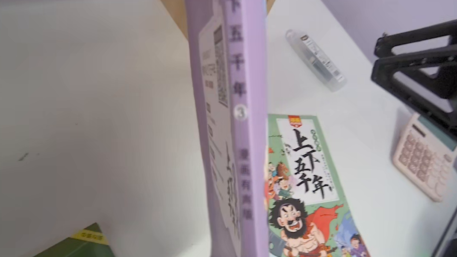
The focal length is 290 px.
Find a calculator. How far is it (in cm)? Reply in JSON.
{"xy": [425, 153], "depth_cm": 56.6}
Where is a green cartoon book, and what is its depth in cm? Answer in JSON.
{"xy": [319, 255], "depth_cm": 38.0}
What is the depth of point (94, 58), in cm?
37.3
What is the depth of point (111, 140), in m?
0.333
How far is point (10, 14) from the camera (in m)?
0.352
